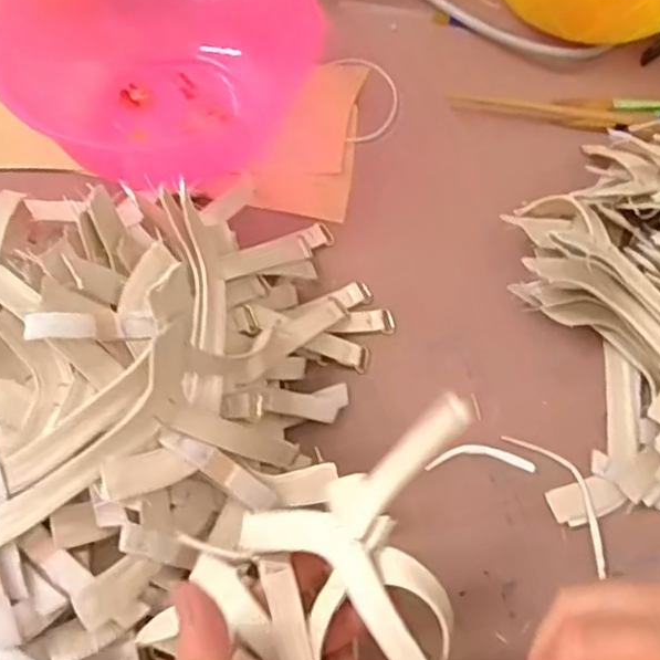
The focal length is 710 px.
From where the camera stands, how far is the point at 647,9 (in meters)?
0.462

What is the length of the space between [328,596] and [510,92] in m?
0.379

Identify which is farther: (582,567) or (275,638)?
(582,567)

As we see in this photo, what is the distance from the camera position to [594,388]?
1.398 ft

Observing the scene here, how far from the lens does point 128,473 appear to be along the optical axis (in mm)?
318

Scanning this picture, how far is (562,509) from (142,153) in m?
0.341

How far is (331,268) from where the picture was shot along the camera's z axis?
0.456 meters

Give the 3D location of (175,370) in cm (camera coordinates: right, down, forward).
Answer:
(-6.9, 1.9, 31.6)

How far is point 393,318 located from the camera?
44.4 centimetres

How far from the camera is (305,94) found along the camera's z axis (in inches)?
19.68

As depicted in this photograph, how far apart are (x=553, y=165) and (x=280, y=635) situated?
0.356 meters

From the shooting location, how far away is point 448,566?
1.264ft

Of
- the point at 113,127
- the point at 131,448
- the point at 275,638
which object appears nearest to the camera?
the point at 275,638

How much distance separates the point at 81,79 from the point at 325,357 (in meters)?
0.260

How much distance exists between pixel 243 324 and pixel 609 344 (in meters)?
0.222

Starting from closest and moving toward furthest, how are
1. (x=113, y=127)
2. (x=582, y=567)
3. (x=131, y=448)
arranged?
(x=131, y=448), (x=582, y=567), (x=113, y=127)

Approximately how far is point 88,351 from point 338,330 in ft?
0.510

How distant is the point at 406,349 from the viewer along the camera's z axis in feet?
1.440

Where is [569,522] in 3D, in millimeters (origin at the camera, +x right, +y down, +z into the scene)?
(135, 108, 390)

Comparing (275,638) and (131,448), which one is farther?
(131,448)

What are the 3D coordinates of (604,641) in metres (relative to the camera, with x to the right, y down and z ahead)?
(0.092, 0.104, 0.230)

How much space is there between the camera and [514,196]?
48.5 centimetres
